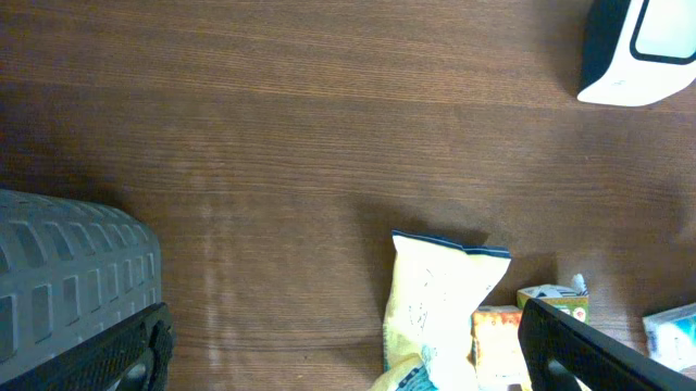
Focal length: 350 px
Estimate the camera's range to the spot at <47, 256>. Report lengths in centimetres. 18.2
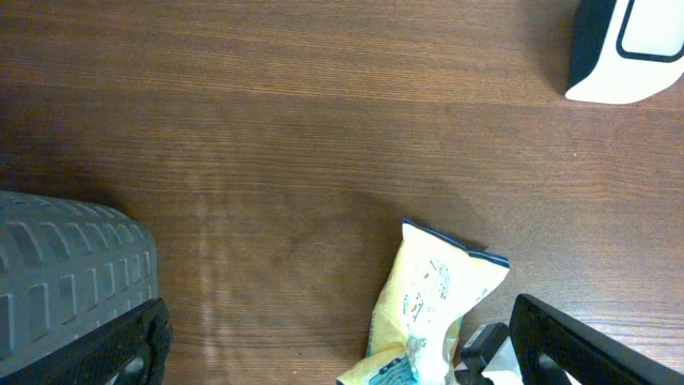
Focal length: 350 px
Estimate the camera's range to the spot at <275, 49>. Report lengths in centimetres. 37.5
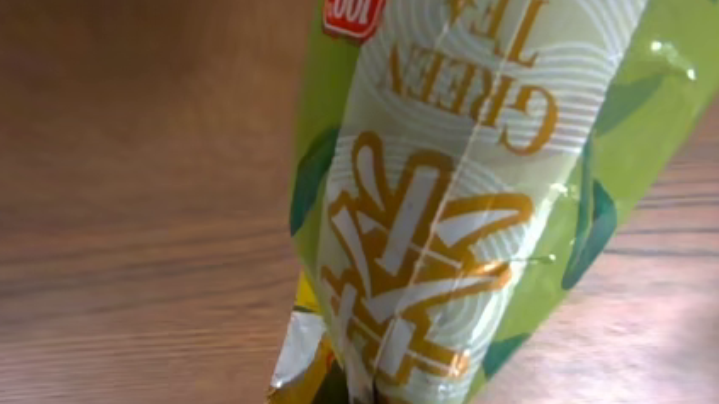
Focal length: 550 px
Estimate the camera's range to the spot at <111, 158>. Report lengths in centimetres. 18.8
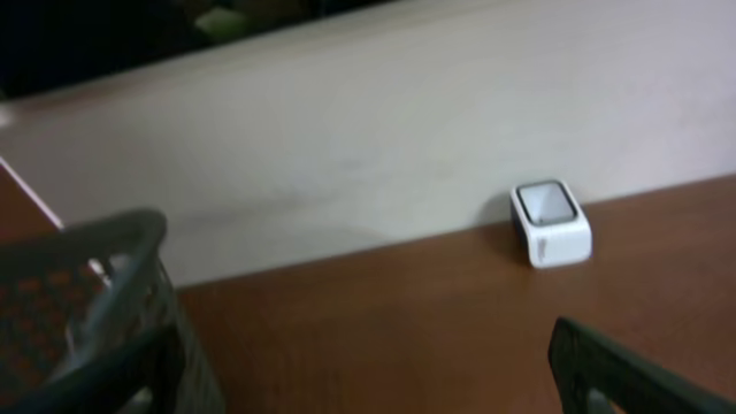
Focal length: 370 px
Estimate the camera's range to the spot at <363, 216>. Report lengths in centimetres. 68.1
